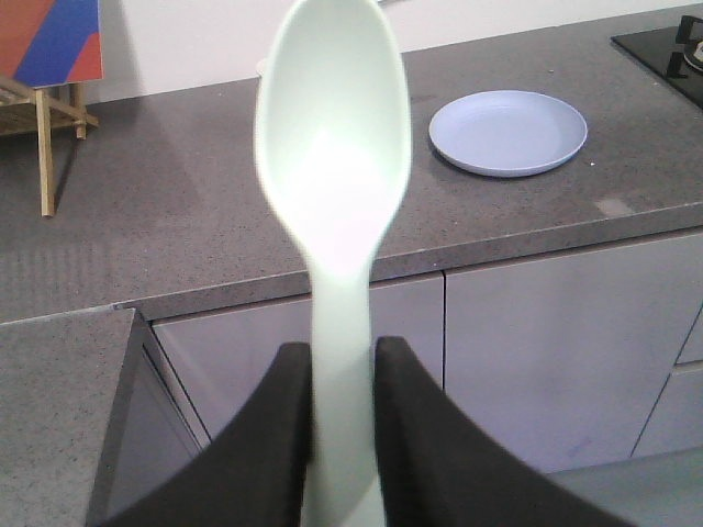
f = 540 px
The camera is separated from the surface at (305, 272) by 655 mm.
Relative to the surface at (290, 40), the surface at (519, 90) is further back by 793 mm.
The range from the camera to the surface at (469, 53) is 1072 mm.
In camera coordinates, the surface at (344, 362) has a depth of 111 mm.
The depth of the surface at (390, 451) is 96 mm.
The photo places the surface at (30, 176) at a depth of 921 mm.
In the real scene, the surface at (469, 53) and the surface at (290, 40) are separated by 1019 mm, point to point.
